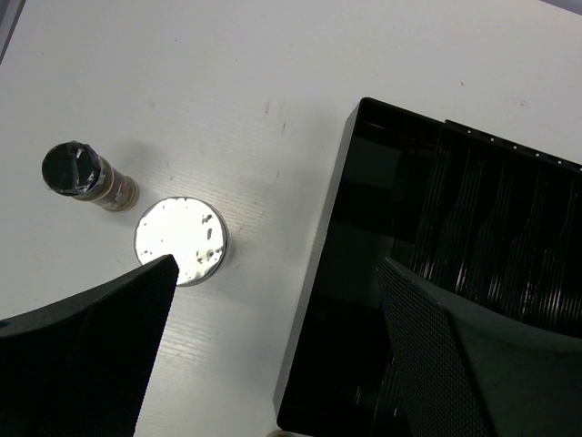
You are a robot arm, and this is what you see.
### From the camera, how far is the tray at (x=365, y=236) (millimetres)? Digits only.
385

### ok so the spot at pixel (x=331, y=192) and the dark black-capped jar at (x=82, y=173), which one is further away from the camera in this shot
spot at pixel (x=331, y=192)

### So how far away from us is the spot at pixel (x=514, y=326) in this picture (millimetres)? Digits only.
79

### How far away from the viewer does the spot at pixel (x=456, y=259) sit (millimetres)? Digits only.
388

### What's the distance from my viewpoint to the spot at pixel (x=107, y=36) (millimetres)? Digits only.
372

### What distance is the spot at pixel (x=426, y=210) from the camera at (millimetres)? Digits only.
387

